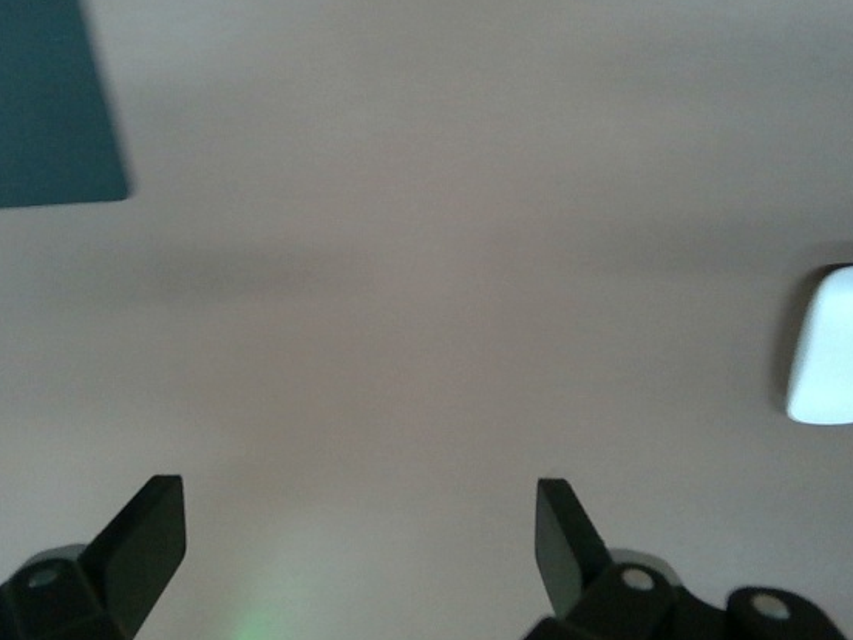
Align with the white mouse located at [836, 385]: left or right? Confirmed: right.
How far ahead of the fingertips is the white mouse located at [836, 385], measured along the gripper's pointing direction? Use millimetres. 205 millimetres in the pointing direction.
